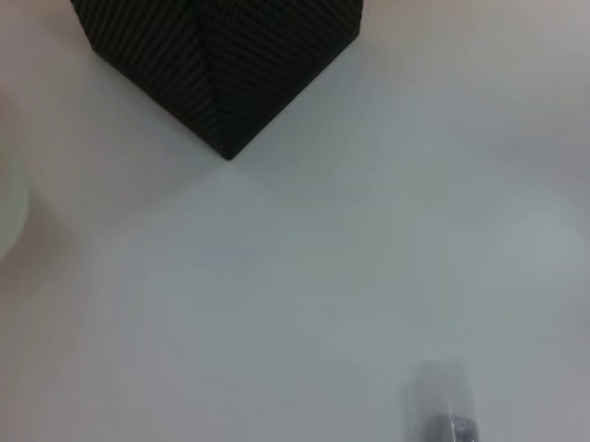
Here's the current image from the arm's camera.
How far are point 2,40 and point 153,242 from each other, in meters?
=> approx. 0.10 m
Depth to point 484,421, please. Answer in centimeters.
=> approx. 21 cm
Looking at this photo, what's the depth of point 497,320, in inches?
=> approx. 9 in
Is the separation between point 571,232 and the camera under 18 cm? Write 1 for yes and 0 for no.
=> 0
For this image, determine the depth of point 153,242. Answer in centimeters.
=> approx. 24 cm
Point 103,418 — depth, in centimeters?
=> approx. 22 cm
